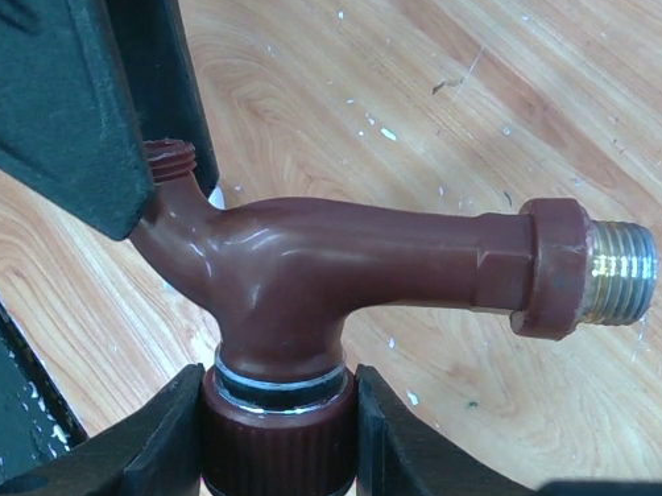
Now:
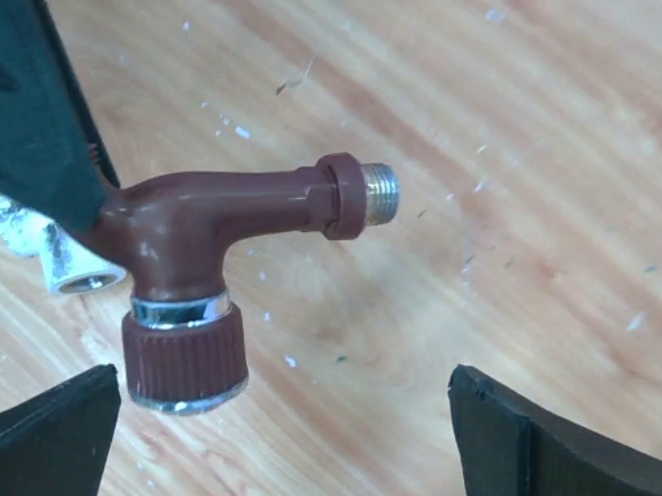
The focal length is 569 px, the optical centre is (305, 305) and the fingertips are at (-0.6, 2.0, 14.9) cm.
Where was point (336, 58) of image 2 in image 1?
[507, 55]
